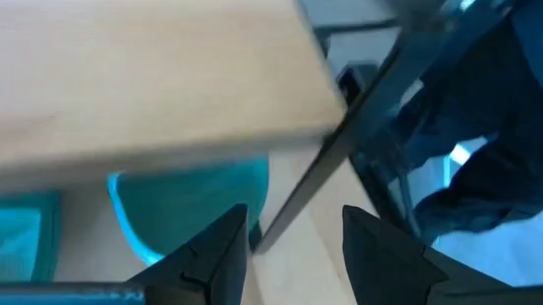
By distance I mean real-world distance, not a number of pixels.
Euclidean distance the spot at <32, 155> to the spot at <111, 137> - 1.6 centimeters
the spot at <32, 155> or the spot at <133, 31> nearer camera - the spot at <32, 155>
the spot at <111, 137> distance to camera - 7.5 centimeters
